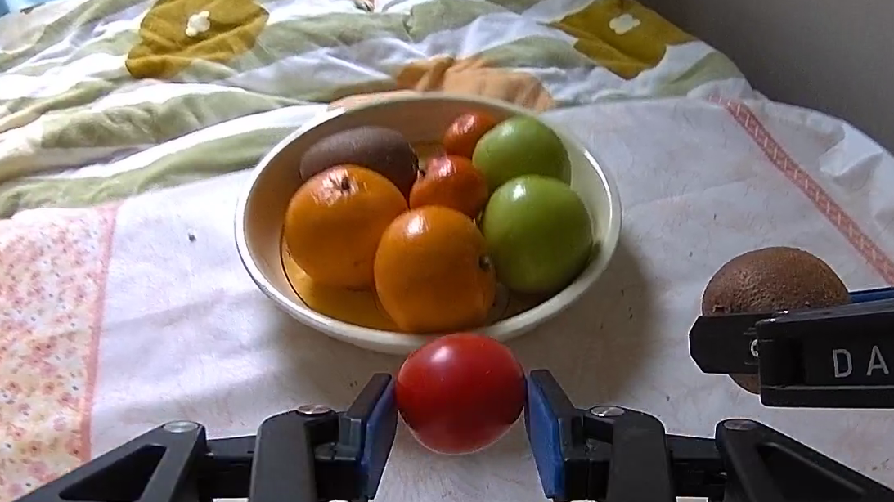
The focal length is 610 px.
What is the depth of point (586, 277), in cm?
27.0
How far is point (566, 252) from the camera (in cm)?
27.6
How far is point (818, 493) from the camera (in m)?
0.076
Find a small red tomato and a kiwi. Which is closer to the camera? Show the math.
Small red tomato: at (460, 388), depth ≈ 13.7 cm
Kiwi: at (774, 277), depth ≈ 17.4 cm
Compare the depths: 13.7 < 17.4
Answer: small red tomato
